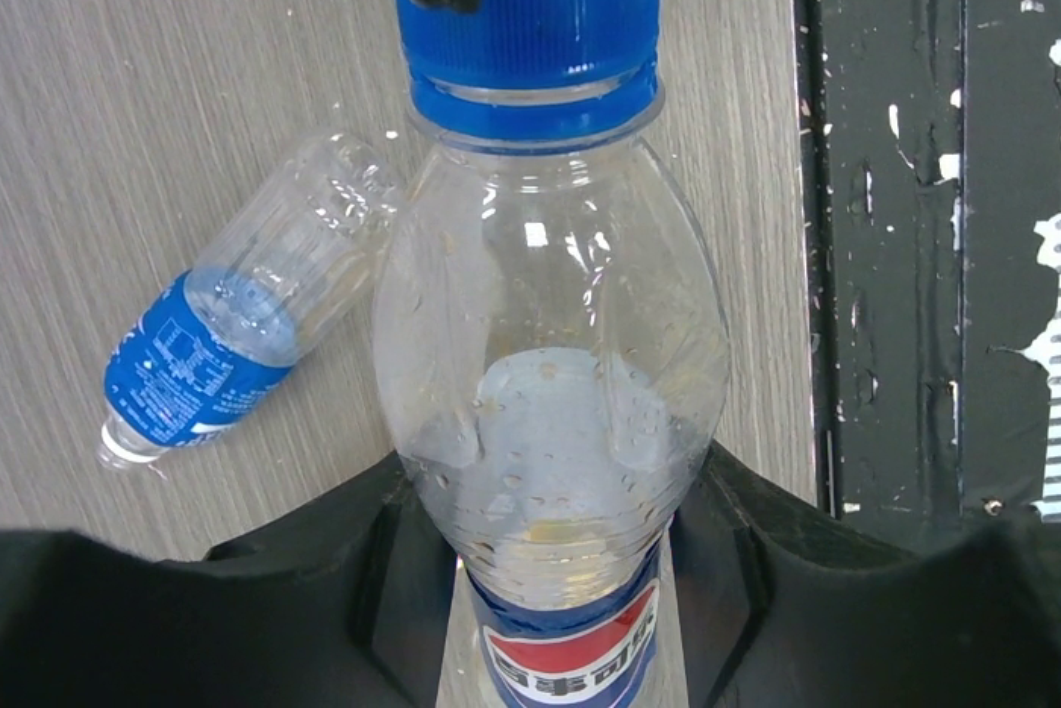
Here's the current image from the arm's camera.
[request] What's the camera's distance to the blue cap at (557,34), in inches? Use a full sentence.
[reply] The depth of the blue cap at (557,34) is 2.6 in.
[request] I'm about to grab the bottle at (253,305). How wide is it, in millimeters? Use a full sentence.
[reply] The estimated width of the bottle at (253,305) is 60 mm.
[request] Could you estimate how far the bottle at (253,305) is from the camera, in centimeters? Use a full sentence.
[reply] From where the picture was taken, the bottle at (253,305) is about 28.7 cm away.
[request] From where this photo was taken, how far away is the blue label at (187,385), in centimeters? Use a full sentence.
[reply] Looking through the camera, the blue label at (187,385) is about 29.4 cm away.
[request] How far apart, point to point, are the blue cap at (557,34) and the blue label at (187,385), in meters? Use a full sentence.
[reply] Going straight from the blue cap at (557,34) to the blue label at (187,385) covers 0.290 m.
